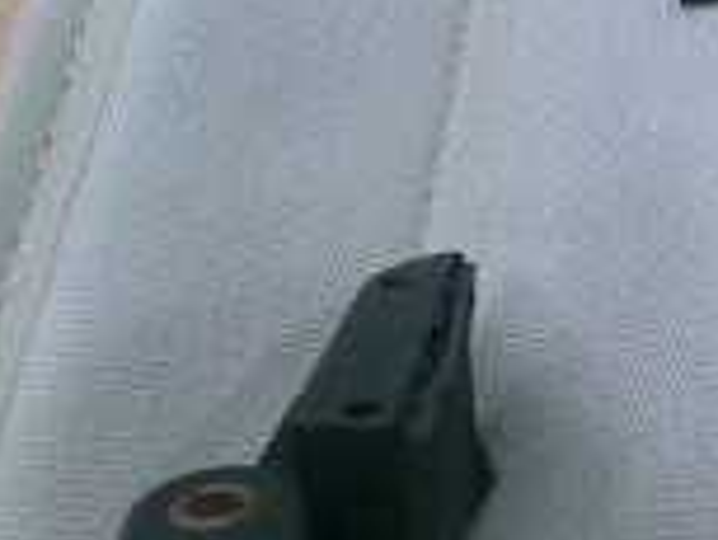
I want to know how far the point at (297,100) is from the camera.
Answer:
The depth is 14.6 centimeters.
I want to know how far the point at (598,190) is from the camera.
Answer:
The depth is 11.9 centimeters.
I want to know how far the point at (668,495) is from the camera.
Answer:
The depth is 9.4 centimeters.
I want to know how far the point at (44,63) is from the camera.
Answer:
The depth is 15.4 centimeters.
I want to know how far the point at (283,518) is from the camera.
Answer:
The depth is 7.4 centimeters.
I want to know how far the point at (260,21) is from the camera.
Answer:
The depth is 15.1 centimeters.
